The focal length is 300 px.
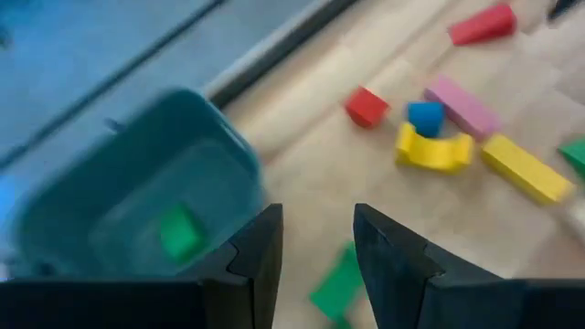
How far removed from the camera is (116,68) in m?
1.67

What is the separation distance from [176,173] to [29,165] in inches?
67.44

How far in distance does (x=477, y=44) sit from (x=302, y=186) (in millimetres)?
256

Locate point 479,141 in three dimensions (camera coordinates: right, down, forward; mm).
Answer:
(183, -26, 292)

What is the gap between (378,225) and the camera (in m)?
0.09

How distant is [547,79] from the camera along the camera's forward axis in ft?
0.99

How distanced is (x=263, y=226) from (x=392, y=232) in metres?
0.04

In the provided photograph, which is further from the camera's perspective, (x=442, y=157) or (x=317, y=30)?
(x=317, y=30)

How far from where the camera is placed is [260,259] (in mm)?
66

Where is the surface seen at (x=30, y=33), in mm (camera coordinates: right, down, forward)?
(-1722, -873, 1917)

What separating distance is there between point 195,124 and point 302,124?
11.5 centimetres

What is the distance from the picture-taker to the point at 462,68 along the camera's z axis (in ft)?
1.06

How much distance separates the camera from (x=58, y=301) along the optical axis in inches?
1.38

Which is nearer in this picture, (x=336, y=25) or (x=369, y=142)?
(x=369, y=142)

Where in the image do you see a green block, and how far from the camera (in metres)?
[179,231], 0.291 metres

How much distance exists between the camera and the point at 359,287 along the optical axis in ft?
0.83

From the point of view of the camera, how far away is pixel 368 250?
0.294ft

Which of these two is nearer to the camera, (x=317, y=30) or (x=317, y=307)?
(x=317, y=307)
